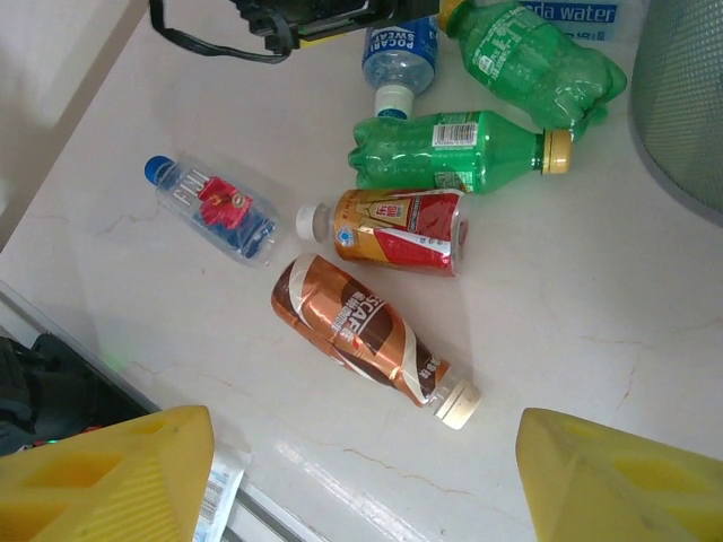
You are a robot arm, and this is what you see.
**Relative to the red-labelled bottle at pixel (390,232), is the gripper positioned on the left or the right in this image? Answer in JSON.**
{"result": "left"}

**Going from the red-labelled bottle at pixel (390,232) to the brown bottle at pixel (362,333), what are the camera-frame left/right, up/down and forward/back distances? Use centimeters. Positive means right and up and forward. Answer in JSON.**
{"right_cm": -2.0, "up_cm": -7.0, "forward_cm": -1.1}

